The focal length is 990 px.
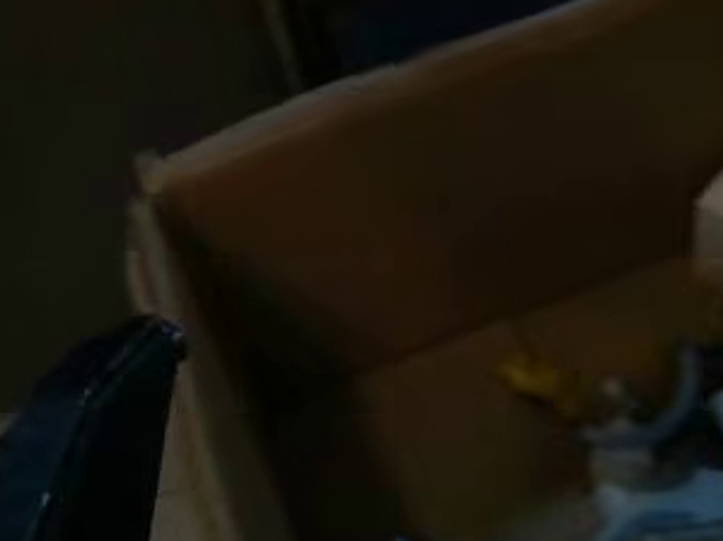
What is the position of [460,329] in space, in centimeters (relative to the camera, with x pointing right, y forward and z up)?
(4.9, 48.9, -2.9)

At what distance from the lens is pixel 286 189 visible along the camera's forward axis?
0.39 m

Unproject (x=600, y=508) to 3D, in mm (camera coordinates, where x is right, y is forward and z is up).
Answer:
(103, 427, -102)

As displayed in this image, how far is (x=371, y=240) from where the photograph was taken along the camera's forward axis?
42.3 centimetres

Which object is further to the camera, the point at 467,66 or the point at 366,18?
the point at 366,18

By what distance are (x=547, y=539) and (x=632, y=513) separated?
3.8cm

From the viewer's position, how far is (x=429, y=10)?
0.44 m

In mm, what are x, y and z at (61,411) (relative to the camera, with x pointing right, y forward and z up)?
(-24, 82, -11)

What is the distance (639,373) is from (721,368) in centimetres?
6.0

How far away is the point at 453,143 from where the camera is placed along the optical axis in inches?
15.78

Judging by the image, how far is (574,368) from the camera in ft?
1.56

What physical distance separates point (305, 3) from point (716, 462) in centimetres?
27.3

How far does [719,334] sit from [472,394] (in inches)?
4.88

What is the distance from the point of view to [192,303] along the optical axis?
0.36m

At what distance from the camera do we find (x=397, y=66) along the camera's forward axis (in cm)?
38.1

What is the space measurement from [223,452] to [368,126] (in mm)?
141

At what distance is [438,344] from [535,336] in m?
0.05

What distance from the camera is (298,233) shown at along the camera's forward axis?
406mm

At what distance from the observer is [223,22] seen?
2.411ft
